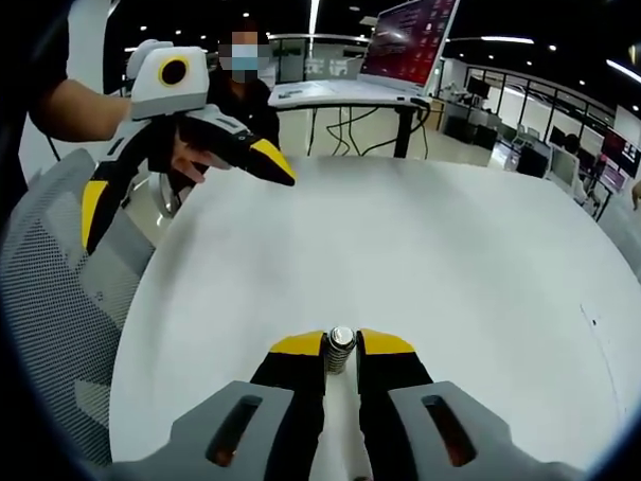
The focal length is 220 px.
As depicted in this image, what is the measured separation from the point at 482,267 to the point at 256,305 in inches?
9.86

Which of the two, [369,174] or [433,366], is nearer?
[433,366]

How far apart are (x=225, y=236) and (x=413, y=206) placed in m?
0.262

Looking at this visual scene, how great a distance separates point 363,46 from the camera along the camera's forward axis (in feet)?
12.236

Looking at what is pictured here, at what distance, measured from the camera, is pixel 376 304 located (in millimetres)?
189

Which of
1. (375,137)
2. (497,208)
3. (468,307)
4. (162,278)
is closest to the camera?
(468,307)

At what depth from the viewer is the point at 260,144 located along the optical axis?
6.70 inches

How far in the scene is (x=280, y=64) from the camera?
13.331 ft

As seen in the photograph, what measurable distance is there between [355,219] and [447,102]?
498.5 cm

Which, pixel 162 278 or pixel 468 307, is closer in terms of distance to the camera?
pixel 468 307

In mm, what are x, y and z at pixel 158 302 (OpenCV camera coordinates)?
(-165, 63, 178)

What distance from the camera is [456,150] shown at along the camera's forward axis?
3.230 m

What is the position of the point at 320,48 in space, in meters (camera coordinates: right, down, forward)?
(-0.088, -4.483, 3.844)

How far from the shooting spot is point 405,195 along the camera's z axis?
0.334 m

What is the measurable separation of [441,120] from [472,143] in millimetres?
853

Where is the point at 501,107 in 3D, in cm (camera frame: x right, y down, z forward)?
(437.2, -325.5, 340.9)

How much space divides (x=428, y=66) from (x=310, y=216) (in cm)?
30.7

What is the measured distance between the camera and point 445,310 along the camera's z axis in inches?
7.03

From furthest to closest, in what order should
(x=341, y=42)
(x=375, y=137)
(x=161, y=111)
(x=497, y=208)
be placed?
1. (x=341, y=42)
2. (x=375, y=137)
3. (x=497, y=208)
4. (x=161, y=111)

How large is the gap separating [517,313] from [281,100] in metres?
0.393

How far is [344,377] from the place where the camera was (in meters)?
0.140

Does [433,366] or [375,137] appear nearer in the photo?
[433,366]

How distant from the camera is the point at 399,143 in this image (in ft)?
1.729
